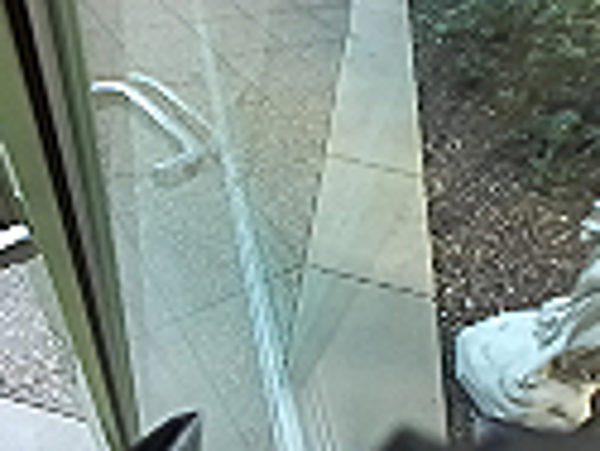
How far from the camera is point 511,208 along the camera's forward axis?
175.0cm

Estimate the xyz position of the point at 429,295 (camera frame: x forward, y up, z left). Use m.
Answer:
(1.435, -0.228, -0.421)

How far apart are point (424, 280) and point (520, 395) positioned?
18.27 inches

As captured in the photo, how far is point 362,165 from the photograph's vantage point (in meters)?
1.744

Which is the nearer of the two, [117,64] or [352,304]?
[117,64]

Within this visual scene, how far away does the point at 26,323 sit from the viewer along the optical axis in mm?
1210

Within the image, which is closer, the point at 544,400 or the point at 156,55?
the point at 156,55

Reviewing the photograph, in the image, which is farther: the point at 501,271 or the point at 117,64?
the point at 501,271

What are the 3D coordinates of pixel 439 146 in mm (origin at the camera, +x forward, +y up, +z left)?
(1986, 359, -626)

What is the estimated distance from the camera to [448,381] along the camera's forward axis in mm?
1253

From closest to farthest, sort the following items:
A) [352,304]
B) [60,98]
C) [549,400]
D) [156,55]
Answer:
1. [60,98]
2. [156,55]
3. [549,400]
4. [352,304]

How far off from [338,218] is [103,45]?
1299mm

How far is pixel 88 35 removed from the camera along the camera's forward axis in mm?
231

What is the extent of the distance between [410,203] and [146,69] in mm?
1493

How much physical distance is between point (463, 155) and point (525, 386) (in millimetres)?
1104

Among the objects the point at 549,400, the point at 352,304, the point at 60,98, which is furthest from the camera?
the point at 352,304

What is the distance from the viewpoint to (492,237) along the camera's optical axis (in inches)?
65.41

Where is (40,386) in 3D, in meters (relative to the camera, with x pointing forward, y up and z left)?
(1.101, -0.420, 0.676)

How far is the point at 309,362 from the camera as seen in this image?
3.938ft

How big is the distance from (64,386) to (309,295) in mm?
689

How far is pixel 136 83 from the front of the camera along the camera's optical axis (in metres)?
0.296

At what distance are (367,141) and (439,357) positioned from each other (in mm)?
932

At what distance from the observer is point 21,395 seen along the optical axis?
1.083 metres
